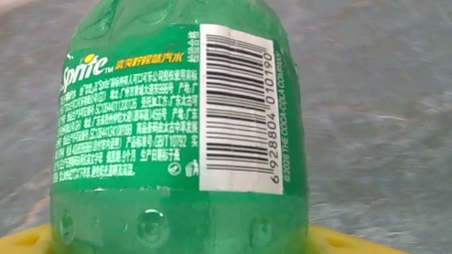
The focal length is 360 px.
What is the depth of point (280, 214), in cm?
6.9
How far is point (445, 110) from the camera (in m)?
0.192
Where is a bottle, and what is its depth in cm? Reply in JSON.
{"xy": [178, 205], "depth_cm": 6.2}
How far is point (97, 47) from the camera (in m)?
0.076
